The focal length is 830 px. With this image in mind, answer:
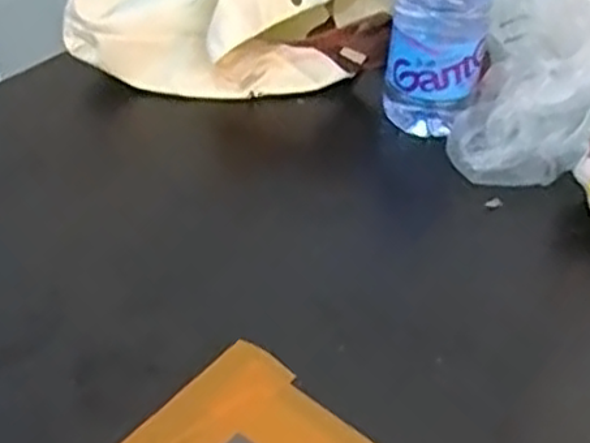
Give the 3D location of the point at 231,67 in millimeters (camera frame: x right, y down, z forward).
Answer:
(-52, -125, 675)

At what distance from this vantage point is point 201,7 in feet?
2.18

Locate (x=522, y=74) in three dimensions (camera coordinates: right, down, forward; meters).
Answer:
(0.165, -0.106, 0.610)

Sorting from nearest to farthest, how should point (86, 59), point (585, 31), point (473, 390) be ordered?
point (473, 390) → point (585, 31) → point (86, 59)

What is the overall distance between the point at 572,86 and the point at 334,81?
0.633ft

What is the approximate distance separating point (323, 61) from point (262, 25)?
2.35 inches

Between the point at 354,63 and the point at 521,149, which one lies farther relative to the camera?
the point at 354,63

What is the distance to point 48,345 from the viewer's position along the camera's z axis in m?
0.48

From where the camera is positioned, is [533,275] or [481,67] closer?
[533,275]

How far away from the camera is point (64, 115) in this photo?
0.66 m

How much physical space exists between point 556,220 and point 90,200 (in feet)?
1.11

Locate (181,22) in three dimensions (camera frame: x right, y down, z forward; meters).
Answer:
(-0.091, -0.160, 0.670)

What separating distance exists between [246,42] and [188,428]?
0.34 metres

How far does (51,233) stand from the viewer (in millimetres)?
565

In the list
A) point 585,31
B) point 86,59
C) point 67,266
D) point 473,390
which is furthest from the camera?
point 86,59

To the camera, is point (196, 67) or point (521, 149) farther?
point (196, 67)

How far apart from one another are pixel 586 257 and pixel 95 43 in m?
0.41

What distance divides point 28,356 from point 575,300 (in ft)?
1.14

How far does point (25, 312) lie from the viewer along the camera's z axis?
502 mm

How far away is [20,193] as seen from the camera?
589 millimetres

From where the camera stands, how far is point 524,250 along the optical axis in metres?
0.59

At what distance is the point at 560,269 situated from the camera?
579 mm

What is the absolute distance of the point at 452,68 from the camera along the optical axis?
61.9 cm
